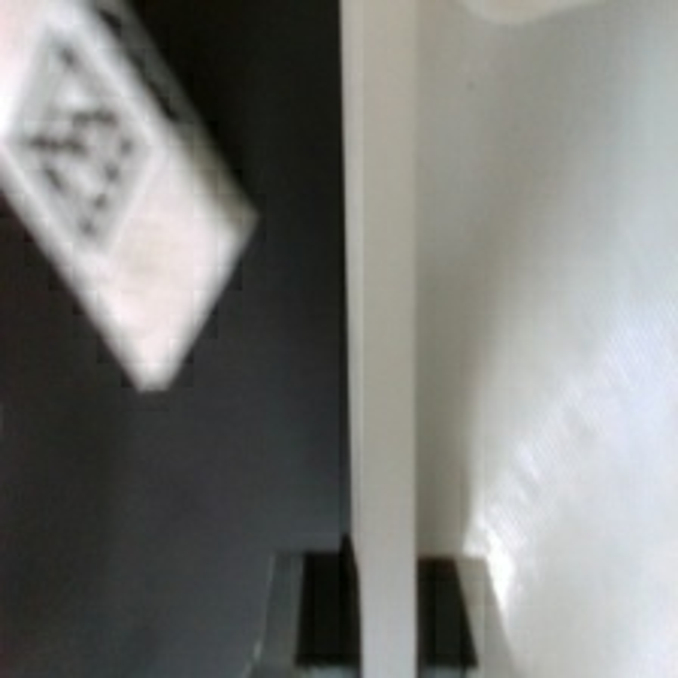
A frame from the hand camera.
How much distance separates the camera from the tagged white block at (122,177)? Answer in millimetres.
The tagged white block at (122,177) sits about 107 mm away.
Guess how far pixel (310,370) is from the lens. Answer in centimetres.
It's 14.6 cm away.
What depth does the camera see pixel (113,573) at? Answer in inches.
Approximately 6.1 in.
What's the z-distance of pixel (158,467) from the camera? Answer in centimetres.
Somewhere near 15.0 cm.
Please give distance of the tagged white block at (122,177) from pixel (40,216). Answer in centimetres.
My estimate is 1.9 cm.
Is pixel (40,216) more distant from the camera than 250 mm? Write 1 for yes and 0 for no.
0
